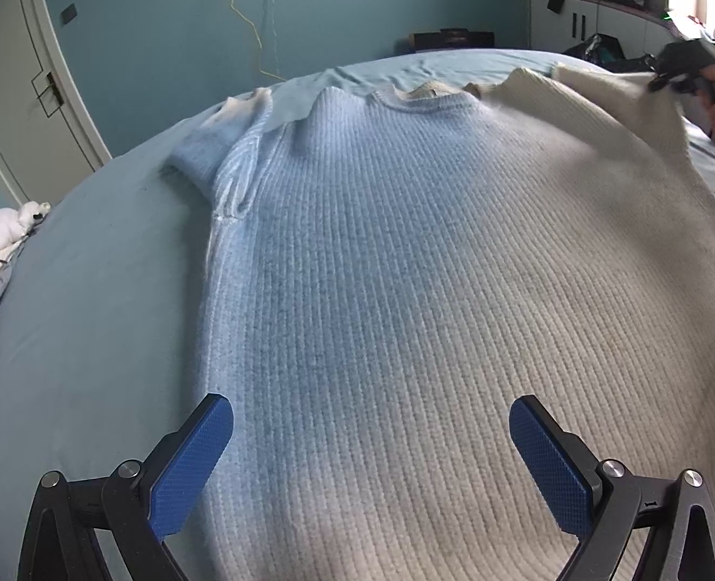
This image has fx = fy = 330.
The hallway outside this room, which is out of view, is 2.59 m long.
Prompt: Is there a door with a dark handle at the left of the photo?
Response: Yes, there is a door with a dark handle at the left.

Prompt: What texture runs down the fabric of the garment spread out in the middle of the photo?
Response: Vertical knitted ribs

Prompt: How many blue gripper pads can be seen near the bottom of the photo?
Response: There are two blue gripper pads.

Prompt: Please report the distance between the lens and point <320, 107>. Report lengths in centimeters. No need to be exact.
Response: Around 41 centimeters.

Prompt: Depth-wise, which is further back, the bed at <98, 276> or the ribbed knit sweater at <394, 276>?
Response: The bed.

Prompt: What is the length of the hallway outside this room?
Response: The hallway is 2.59 m long.

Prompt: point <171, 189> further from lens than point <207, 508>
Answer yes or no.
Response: Yes.

